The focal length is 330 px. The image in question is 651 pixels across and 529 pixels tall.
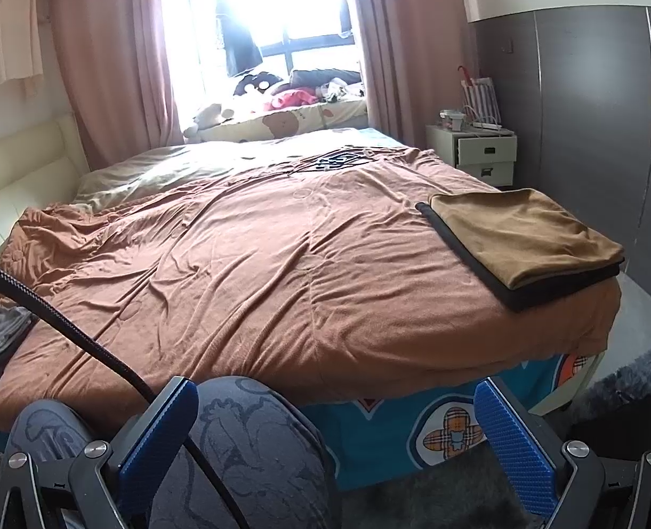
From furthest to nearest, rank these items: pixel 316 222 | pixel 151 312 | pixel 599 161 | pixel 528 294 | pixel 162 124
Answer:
pixel 162 124 > pixel 599 161 > pixel 316 222 > pixel 151 312 > pixel 528 294

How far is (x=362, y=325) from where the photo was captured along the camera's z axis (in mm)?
393

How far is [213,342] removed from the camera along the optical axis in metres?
0.39

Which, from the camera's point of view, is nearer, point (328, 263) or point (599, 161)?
point (328, 263)

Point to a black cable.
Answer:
(74, 331)

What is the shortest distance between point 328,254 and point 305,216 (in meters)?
0.19

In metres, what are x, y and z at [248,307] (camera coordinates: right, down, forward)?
(-0.104, 0.057, 0.445)

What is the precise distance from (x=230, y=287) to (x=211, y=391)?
244mm

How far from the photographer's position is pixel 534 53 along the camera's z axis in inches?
53.46

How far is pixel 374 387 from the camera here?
1.219ft

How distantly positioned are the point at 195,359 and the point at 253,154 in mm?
1100

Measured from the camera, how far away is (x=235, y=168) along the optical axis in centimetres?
117.7

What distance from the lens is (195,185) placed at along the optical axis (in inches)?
42.58

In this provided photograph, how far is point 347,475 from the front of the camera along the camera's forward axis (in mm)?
468

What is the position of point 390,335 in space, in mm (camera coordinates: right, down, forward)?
(73, 80, 373)

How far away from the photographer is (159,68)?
4.654 ft

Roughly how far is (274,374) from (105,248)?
28.32 inches

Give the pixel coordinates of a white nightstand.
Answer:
[488, 158]

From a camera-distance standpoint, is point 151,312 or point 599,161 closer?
point 151,312

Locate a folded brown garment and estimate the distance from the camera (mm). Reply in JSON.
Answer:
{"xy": [522, 232], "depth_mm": 444}
